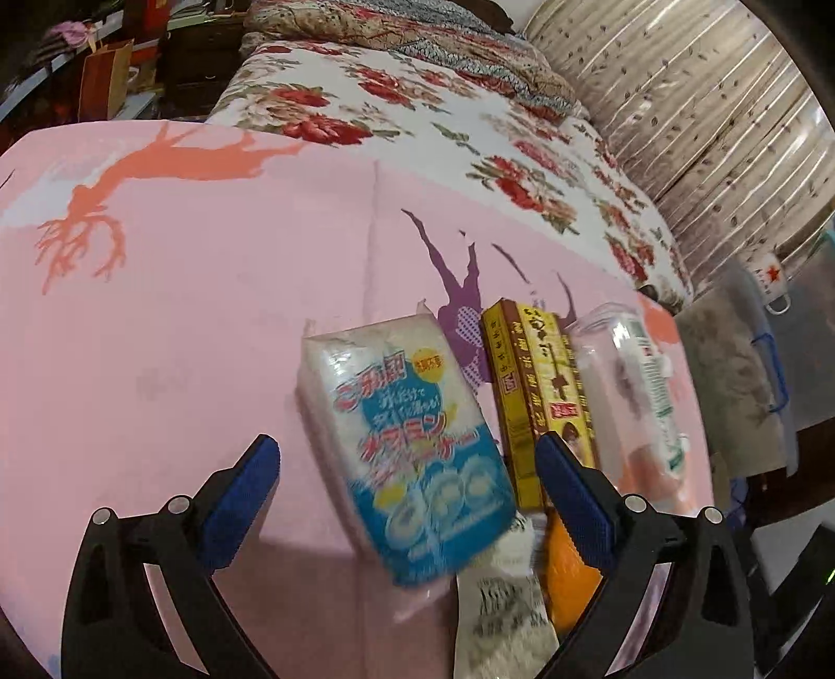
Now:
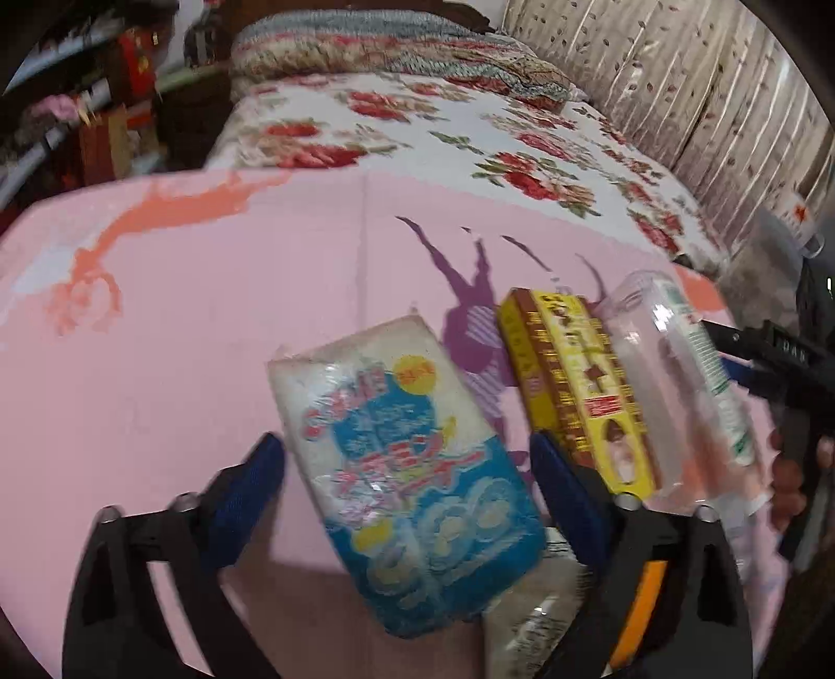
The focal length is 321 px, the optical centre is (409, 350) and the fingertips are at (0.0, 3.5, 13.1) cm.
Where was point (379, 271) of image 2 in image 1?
[386, 261]
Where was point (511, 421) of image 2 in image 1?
[486, 410]
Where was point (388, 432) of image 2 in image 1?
[405, 411]
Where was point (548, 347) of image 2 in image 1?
[526, 355]
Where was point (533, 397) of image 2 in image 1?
[507, 394]
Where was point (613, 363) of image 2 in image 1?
[575, 375]
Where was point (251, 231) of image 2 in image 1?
[265, 199]
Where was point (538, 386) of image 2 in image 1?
[513, 386]
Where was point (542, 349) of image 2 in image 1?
[521, 356]
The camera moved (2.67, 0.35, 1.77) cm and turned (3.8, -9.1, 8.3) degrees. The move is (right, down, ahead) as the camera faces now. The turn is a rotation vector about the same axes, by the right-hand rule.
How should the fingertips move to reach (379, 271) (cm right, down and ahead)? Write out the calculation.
Same point in image 1: (386, 261)
Lens distortion: small
Without the rotation = (386, 261) rotated by (-3.8, 9.1, -8.3) degrees = (426, 284)
Disparity in x = 426 - 379 = 47 px
Pixels from centre = 426 - 409 = 17 px
Depth = (focal length * move right - pixels from centre * move ahead) / disparity = (321 * 2.67 - 17 * 1.77) / 47 = (857.07 - 30.09) / 47 = 826.98 / 47 = 17.6 cm
Right of the camera: about -1.7 cm
Down from the camera: about -4.5 cm
Offset = (right, down, depth) - fingertips = (-1.7, -4.5, 17.6) - (0.0, 3.5, 13.1) = (-1.7, -8.0, 4.5) cm
Between the fingers? no
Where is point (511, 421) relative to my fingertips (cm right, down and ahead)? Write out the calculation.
Same point in image 1: (486, 410)
Lens distortion: small
Without the rotation = (486, 410) rotated by (-3.8, 9.1, -8.3) degrees = (554, 420)
Disparity in x = 554 - 511 = 43 px
Pixels from centre = 554 - 409 = 145 px
Depth = (focal length * move right - pixels from centre * move ahead) / disparity = (321 * 2.67 - 145 * 1.77) / 43 = (857.07 - 256.65) / 43 = 600.42 / 43 = 14.0 cm
Right of the camera: about 4.7 cm
Down from the camera: about 3.2 cm
Offset = (right, down, depth) - fingertips = (4.7, 3.2, 14.0) - (0.0, 3.5, 13.1) = (4.7, -0.3, 0.9) cm
Between the fingers? maybe
